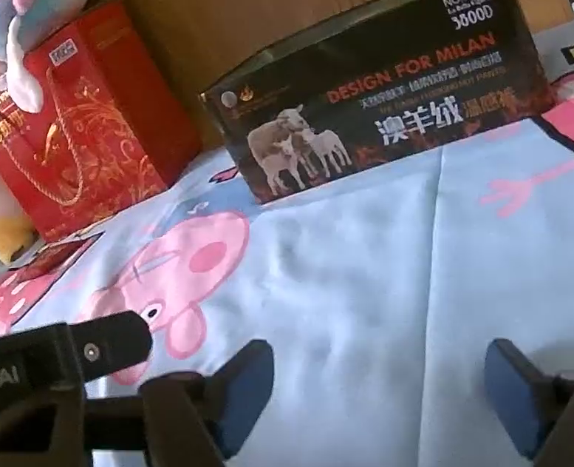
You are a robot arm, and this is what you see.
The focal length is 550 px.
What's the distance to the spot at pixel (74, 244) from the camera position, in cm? About 53.3 centimeters
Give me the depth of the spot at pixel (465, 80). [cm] About 27.8 centimeters
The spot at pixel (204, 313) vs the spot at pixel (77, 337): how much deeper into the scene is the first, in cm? About 13.6 centimeters
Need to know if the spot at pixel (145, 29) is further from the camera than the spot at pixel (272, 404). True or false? True
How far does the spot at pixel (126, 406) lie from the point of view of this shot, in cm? About 8.8 centimeters
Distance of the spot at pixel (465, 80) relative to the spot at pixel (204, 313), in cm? About 18.5 centimeters
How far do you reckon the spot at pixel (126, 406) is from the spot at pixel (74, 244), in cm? About 48.4 centimeters
